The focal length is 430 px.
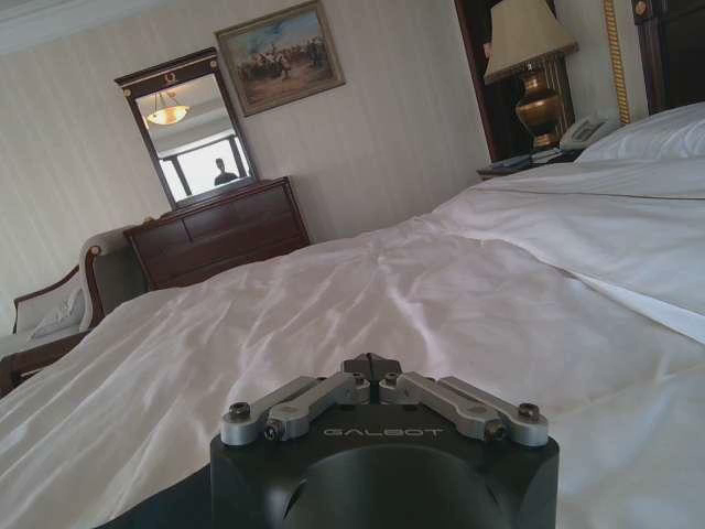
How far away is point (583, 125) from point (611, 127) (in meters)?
0.120

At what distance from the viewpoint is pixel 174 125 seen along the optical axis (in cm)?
316.4

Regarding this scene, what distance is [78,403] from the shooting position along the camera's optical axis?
0.722m

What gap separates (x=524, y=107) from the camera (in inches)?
84.10

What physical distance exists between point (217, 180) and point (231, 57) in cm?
88.8

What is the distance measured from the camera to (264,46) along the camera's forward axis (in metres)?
3.127

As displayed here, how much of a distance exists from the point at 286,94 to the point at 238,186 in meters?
0.780

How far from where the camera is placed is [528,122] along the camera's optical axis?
2156 millimetres

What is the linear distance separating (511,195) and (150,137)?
2939mm

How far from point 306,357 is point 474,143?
3178 millimetres

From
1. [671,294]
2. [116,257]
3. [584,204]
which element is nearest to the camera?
[671,294]

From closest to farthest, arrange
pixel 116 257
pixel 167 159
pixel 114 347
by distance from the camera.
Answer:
1. pixel 114 347
2. pixel 116 257
3. pixel 167 159

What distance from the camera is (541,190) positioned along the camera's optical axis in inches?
37.61

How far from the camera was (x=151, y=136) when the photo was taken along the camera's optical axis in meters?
3.164

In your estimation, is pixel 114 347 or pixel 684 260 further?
pixel 114 347

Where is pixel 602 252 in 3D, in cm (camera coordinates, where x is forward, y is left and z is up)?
(57.2, -33.8, 2.0)

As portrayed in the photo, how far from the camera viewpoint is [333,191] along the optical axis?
3409 millimetres

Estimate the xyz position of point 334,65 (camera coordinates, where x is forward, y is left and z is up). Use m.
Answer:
(3.196, 0.101, 1.505)

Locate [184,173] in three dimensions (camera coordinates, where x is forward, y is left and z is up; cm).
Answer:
(324.3, 123.0, 71.2)

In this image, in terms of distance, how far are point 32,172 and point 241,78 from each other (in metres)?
1.709

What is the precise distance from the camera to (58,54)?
9.951 feet

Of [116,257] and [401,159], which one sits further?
[401,159]
